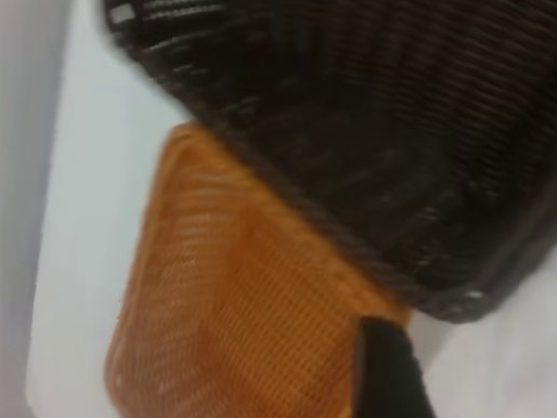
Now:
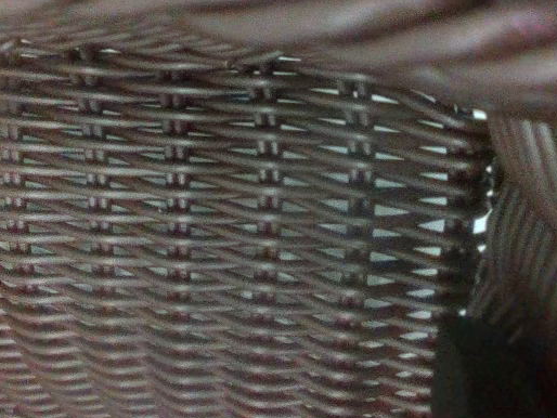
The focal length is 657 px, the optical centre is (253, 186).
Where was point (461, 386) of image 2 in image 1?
on the gripper
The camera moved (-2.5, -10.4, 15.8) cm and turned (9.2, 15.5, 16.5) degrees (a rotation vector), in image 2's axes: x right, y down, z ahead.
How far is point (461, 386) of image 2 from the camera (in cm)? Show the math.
Same point in image 1: it moves with the camera, so can't triangulate
Estimated depth ≈ 10.1 cm
